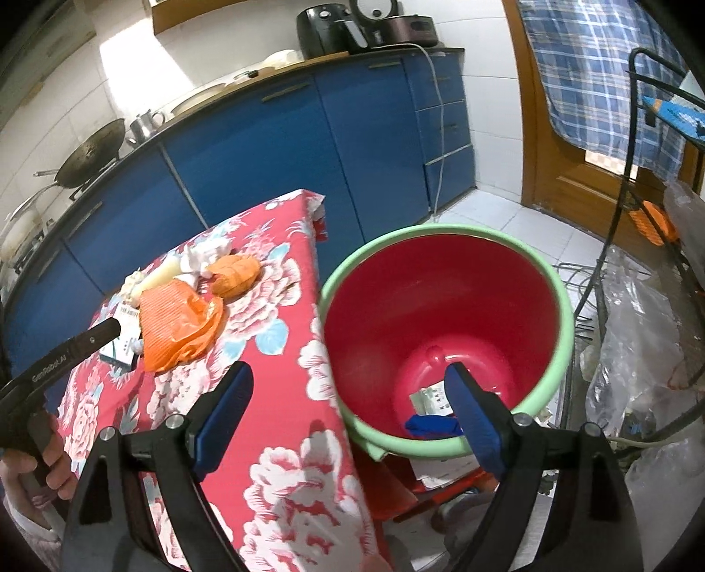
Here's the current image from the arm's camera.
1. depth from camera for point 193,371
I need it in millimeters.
223mm.
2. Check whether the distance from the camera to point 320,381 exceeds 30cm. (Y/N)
N
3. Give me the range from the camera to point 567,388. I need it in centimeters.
Somewhere near 47.1cm.
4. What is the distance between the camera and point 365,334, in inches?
It's about 14.1in away.
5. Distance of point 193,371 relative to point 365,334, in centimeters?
Just about 22.0cm.
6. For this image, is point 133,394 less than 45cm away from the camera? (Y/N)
Y
